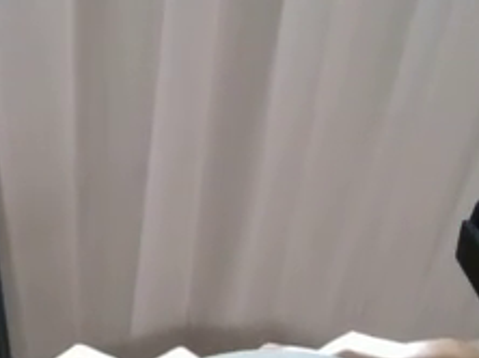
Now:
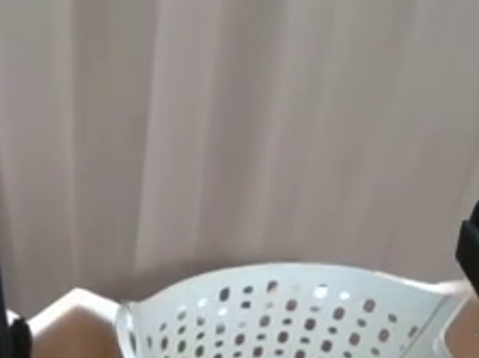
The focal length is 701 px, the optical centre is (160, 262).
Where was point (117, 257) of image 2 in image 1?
[115, 319]
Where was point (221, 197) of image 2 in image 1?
[210, 275]
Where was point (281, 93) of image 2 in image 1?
[263, 192]
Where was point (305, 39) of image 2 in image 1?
[284, 149]
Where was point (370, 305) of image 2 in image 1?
out of view
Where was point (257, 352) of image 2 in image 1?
out of view
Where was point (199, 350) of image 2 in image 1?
out of view
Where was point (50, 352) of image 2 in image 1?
out of view
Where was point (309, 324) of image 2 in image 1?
out of view
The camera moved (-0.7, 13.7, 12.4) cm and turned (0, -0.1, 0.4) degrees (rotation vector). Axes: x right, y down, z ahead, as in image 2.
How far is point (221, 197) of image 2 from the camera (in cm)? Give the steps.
In image 1: (210, 275)
Lens distortion: small
With the camera's turn undone = (210, 275) rotated by (0, 0.1, -0.4) degrees = (211, 275)
Shift in y = 275 - 197 = 78 px
Pixels from centre = 275 - 262 = 13 px
Depth = (focal length · move down - pixels from centre · move ahead) / shift = (701 · 13.7 - 13 · 12.4) / 78 = (9603.7 - 161.2) / 78 = 9442.5 / 78 = 121.1 cm
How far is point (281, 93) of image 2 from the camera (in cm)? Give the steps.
In image 1: (263, 192)
Lens distortion: small
With the camera's turn undone = (263, 192) rotated by (0, 0.1, -0.4) degrees = (264, 191)
Shift in y = 191 - 93 = 98 px
Pixels from centre = 191 - 262 = -71 px
Depth = (focal length · move down - pixels from centre · move ahead) / shift = (701 · 13.7 - (-71) · 12.4) / 98 = (9603.7 - (-880.4)) / 98 = 10484.1 / 98 = 107.0 cm
